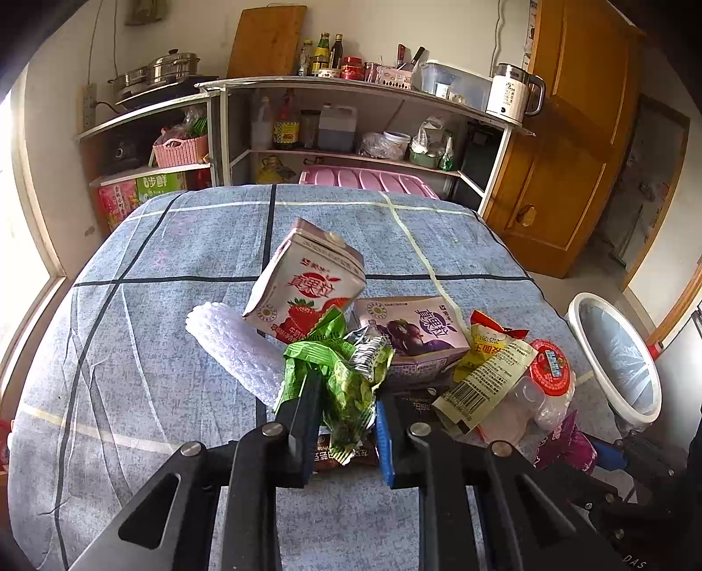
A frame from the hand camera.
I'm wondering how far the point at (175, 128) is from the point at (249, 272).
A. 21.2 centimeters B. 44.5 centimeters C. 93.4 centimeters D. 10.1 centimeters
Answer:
C
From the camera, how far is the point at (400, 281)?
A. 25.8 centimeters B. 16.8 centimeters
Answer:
A
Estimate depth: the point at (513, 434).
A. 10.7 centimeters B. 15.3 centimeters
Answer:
B
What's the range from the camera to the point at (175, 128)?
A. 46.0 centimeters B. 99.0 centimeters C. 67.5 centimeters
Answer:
C
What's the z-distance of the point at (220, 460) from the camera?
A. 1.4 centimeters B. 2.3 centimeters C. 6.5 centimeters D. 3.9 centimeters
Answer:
C
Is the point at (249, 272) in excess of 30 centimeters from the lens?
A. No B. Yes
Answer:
A
